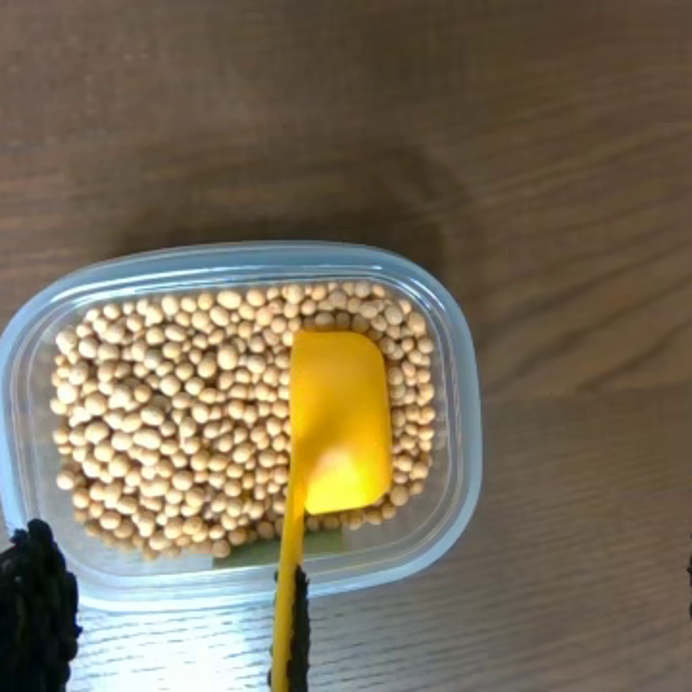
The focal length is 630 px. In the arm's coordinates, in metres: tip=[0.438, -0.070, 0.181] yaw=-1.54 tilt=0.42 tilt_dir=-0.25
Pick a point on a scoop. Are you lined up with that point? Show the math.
Scoop: pixel (337, 385)
Going straight down, the gripper lands at: (317, 438)
Gap right in the image ~ 0.007 m
Gap up in the image ~ 0.018 m
Image right, in the arm's axes = (cos(yaw), sin(yaw)) = (cos(-1.54), sin(-1.54)) = (0.031, -1.000)
Image up, in the arm's axes = (-sin(yaw), cos(yaw)) = (1.000, 0.031)
Move = gap right * image right + gap up * image up = 0.007 * (0.031, -1.000) + 0.018 * (1.000, 0.031) = (0.018, -0.006) m
New position = tip + move = (0.438, -0.070) + (0.018, -0.006) = (0.456, -0.076) m
Distance to move = sqrt(0.018**2 + (-0.006)**2) = 0.019 m
Lined up (within 0.02 m)? 0.019 < 0.02, so yes
